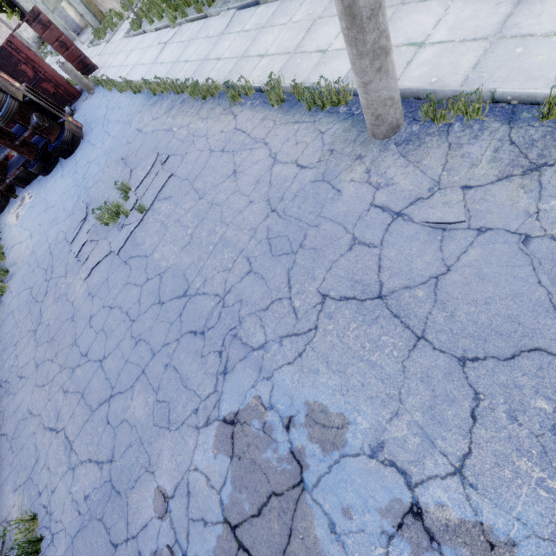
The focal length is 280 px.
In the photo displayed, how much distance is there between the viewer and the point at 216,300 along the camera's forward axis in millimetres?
4488

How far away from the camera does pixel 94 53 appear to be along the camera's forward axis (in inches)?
719

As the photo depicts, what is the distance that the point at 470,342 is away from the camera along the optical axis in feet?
8.74

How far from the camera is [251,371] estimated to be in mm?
3691

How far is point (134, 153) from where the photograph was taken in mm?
8500

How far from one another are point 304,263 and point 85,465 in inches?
189

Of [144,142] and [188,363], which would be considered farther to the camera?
[144,142]

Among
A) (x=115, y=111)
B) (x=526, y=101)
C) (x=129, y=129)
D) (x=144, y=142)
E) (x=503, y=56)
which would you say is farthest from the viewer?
(x=115, y=111)

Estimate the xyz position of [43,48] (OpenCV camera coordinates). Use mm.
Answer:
(-31293, -30712, 37156)

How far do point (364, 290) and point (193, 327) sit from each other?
276 centimetres

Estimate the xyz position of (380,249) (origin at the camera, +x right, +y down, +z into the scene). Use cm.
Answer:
(128, -35, 346)

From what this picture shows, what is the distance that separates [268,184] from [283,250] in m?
1.48

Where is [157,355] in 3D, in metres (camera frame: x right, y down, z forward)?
(-2.02, 1.30, 4.66)

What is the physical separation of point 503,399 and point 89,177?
1205cm

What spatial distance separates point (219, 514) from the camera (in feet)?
10.5

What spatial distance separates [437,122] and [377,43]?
4.48ft

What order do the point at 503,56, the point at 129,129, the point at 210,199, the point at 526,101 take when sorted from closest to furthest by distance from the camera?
the point at 526,101 < the point at 503,56 < the point at 210,199 < the point at 129,129

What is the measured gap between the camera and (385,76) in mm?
3338

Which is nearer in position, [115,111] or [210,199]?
[210,199]

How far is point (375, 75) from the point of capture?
3299mm

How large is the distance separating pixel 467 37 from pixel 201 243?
5.21 metres

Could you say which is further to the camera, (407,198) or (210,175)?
(210,175)

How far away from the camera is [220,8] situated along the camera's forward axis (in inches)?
383
